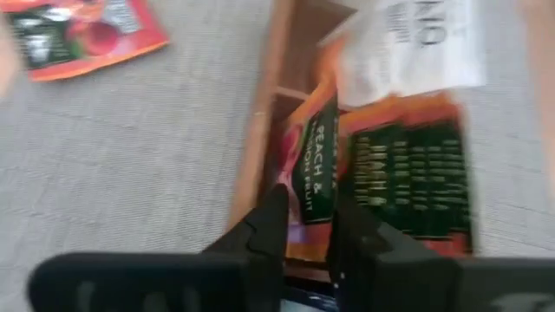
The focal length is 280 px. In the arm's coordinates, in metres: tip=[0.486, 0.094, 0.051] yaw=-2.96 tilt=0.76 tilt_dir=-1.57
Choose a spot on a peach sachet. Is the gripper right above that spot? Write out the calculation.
Peach sachet: at (314, 169)
Going straight down, the gripper lands at: (303, 203)
Offset right in the image ≈ -0.003 m
Offset up in the image ≈ 0.007 m
Image right, in the arm's axes = (cos(yaw), sin(yaw)) = (cos(-2.96), sin(-2.96)) = (-0.984, -0.181)
Image up, in the arm's axes = (-sin(yaw), cos(yaw)) = (0.181, -0.984)
Move = offset right · image right + offset up · image up = -0.003 · (-0.984, -0.181) + 0.007 · (0.181, -0.984) = (0.004, -0.006) m
Goal = tip + move = (0.486, 0.094) + (0.004, -0.006) = (0.490, 0.088) m
Distance to move = √(0.004² + (-0.006)²) = 0.007 m
Lined up (within 0.02 m)? 0.007 < 0.02, so yes
